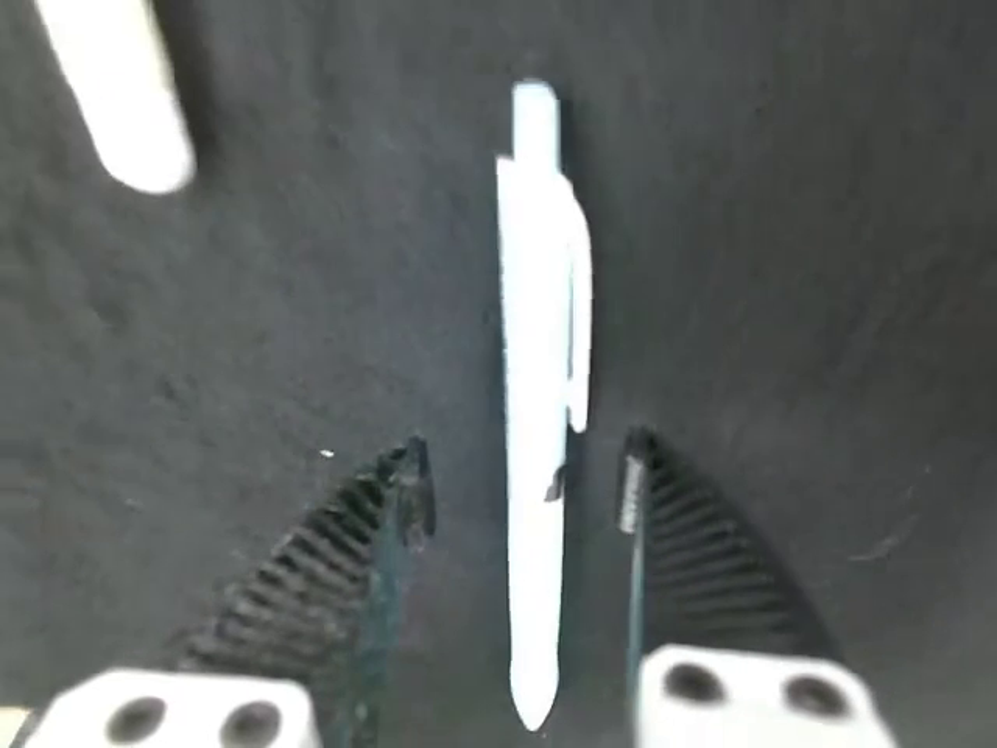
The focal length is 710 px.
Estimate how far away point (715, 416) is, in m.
0.137
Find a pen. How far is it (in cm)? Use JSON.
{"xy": [546, 256], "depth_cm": 11.7}
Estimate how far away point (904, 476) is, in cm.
14.3
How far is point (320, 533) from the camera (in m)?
0.103
